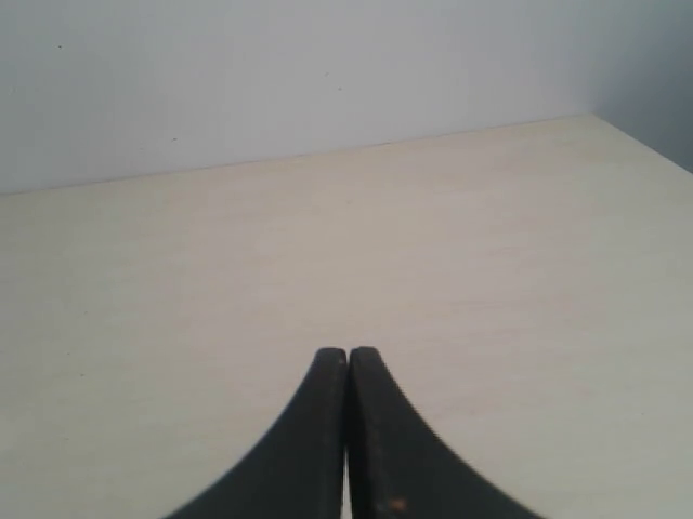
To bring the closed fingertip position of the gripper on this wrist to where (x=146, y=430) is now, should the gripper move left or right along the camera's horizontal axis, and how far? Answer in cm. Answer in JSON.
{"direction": "left", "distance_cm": 12.4}

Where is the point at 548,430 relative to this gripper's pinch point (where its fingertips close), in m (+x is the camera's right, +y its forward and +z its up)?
(0.119, 0.192, -0.080)

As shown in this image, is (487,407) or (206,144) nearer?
(487,407)

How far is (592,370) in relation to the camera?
0.347 meters

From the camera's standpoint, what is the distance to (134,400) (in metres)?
0.360

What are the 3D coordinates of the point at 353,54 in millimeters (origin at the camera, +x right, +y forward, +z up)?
(10, 597, 206)

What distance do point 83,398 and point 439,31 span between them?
0.494 metres

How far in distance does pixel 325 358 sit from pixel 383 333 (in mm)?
287

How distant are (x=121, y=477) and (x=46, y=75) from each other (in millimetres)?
450

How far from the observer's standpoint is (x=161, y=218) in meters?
0.565

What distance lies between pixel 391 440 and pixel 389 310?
1.095 ft

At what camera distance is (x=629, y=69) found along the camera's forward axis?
651 millimetres

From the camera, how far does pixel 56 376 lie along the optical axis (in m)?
0.385

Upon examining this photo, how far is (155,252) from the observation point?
0.512 metres

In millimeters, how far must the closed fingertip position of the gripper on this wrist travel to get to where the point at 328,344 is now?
272

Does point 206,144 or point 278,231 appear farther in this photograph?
point 206,144

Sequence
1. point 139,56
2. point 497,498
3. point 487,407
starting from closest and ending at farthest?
point 497,498
point 487,407
point 139,56

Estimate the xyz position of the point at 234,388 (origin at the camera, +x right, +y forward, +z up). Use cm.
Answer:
(-7.5, 36.2, -10.2)

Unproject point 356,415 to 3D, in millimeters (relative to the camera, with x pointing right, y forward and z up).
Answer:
(2, 94, -31)

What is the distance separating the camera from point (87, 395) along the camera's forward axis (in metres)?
0.369

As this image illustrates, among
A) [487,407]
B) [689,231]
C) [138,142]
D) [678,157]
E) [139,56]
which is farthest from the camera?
[678,157]

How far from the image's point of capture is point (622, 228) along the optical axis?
0.479 metres

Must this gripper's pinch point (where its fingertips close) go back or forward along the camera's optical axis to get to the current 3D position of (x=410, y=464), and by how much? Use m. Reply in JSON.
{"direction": "back", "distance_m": 0.047}

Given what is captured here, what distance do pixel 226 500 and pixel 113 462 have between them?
0.305m

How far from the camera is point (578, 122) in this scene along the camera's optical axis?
26.91 inches

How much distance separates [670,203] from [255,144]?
0.449m

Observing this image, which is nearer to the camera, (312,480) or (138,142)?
(312,480)
